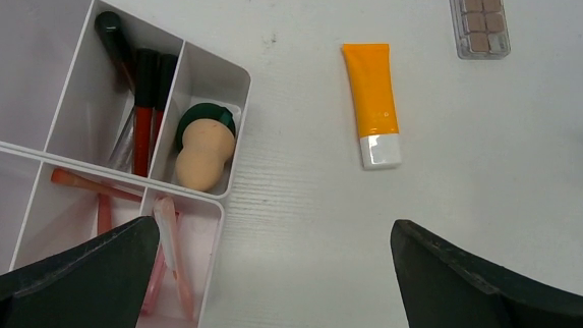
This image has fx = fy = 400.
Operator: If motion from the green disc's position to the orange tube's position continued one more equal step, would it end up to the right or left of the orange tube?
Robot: right
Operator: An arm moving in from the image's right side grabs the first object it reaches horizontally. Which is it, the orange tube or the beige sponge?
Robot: the orange tube
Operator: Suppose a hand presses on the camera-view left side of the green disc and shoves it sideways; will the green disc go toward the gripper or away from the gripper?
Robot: toward the gripper
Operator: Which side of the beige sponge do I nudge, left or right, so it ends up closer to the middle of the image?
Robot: left
